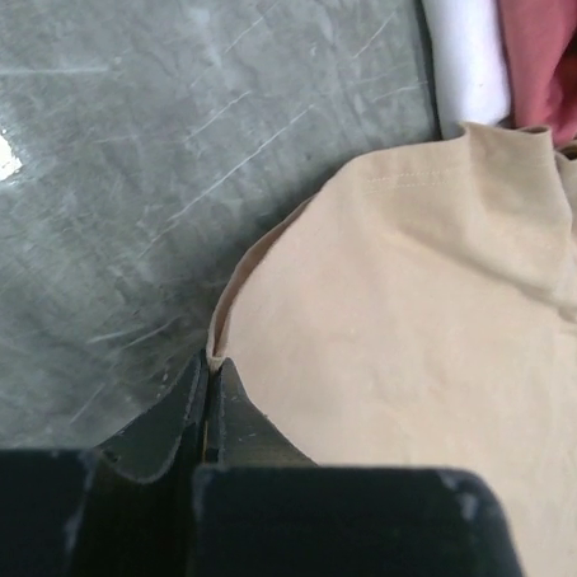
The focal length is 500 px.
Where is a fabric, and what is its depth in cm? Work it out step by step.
Position in the image: (472, 88)
Edges: (434, 69), (503, 60)
Size in the image = sqrt((503 - 434)**2 + (69 - 60)**2) = 70 px
Physical size ~ 3.3 cm
Depth = focal length * physical size / size in the image = 500 * 3.3 / 70 = 23.6 cm
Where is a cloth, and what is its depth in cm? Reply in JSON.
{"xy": [573, 50], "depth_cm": 24.6}
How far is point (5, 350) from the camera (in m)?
0.182
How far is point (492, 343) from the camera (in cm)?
35.7
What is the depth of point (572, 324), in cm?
41.5
